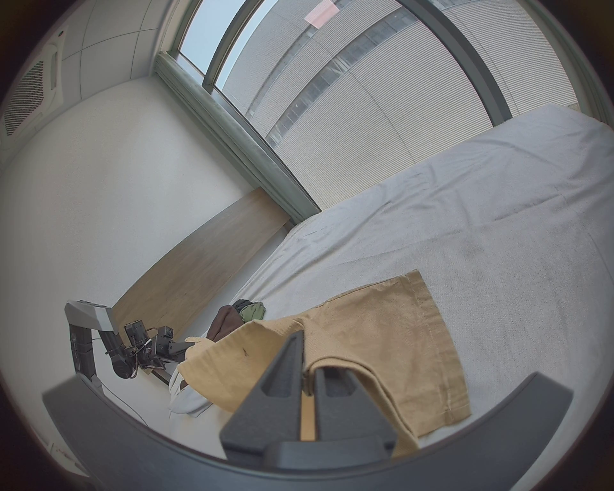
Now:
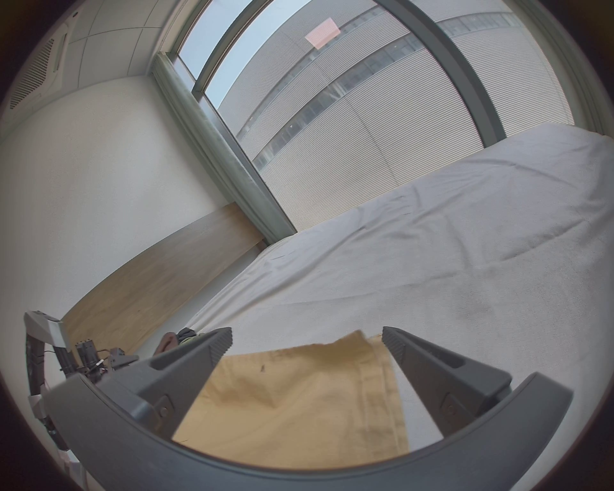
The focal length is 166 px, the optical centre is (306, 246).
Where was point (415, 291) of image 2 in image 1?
[435, 243]
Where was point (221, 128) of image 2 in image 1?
[238, 117]
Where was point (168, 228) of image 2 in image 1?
[201, 217]
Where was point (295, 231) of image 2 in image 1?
[319, 209]
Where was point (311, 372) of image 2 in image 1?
[375, 296]
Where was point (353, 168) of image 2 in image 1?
[371, 147]
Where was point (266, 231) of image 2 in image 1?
[293, 211]
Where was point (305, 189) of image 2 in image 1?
[327, 169]
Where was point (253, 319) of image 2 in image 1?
[307, 281]
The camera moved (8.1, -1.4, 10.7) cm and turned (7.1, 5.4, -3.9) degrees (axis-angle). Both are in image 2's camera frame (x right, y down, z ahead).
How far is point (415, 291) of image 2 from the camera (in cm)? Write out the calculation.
In image 1: (435, 243)
Lens distortion: too large to triangulate
Estimated depth ≈ 19.3 cm
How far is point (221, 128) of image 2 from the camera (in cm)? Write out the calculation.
In image 1: (238, 117)
Lens distortion: too large to triangulate
Estimated depth ≈ 108.9 cm
